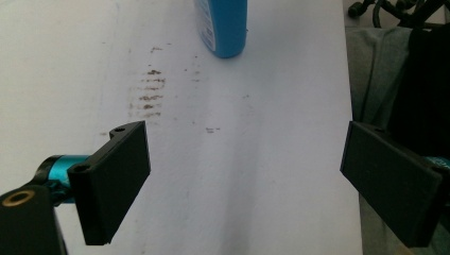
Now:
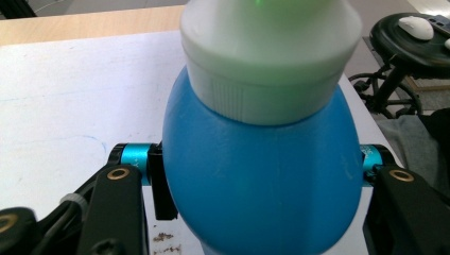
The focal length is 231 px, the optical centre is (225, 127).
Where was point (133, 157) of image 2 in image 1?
out of view
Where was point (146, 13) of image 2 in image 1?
out of view
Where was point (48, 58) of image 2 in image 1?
out of view
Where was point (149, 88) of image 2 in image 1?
out of view
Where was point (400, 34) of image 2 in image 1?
out of view
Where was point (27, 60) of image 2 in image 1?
out of view
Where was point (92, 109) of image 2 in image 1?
out of view
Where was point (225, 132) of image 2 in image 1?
out of view
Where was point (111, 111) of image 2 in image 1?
out of view
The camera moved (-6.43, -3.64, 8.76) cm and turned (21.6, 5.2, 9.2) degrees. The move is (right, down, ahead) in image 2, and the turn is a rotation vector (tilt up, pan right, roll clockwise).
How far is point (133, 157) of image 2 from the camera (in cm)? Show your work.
Match in image 1: out of view, so can't triangulate
Depth ≈ 8.8 cm
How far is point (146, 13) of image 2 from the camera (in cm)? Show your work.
Match in image 1: out of view, so can't triangulate
Depth ≈ 44.0 cm
